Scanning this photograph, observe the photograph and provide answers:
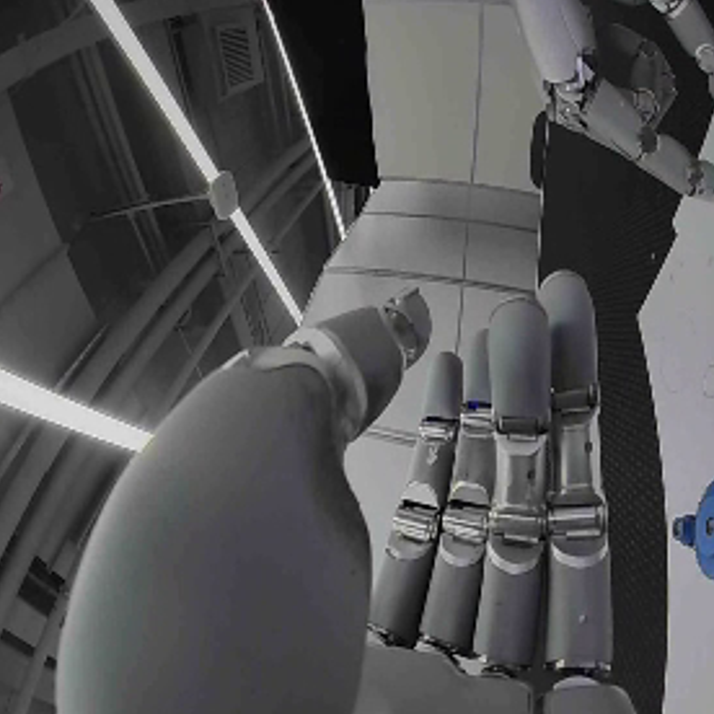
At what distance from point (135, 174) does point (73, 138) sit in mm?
548

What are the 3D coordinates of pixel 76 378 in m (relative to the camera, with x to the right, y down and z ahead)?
(-1.767, 0.034, 1.807)

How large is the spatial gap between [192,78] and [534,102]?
135.74 inches

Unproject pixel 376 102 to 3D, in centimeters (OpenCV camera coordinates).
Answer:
(9.3, -97.7, 155.3)

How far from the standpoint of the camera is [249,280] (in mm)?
3382

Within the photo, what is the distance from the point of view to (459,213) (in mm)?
2160

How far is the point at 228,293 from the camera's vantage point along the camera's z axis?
3.355 metres

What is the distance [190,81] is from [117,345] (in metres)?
2.564

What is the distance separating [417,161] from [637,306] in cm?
155.2

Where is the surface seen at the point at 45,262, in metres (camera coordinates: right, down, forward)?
(-1.951, -0.580, 1.712)

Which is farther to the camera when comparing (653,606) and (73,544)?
(73,544)

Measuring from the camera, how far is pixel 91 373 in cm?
184.8

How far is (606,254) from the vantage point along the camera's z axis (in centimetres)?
44.0

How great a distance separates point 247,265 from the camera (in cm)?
354.2

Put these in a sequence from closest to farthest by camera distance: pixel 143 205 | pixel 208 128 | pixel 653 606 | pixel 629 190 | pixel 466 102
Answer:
pixel 653 606
pixel 629 190
pixel 466 102
pixel 143 205
pixel 208 128

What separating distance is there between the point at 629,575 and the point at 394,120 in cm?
171.7

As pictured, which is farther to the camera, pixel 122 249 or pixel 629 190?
pixel 122 249

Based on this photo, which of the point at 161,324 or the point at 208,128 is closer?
the point at 161,324

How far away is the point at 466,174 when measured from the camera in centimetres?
164.2

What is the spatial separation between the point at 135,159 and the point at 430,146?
2.202 meters

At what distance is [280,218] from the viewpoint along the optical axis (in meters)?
4.280

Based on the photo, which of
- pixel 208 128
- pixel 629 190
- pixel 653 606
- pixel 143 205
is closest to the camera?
pixel 653 606

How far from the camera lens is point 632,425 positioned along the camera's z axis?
1.022 ft
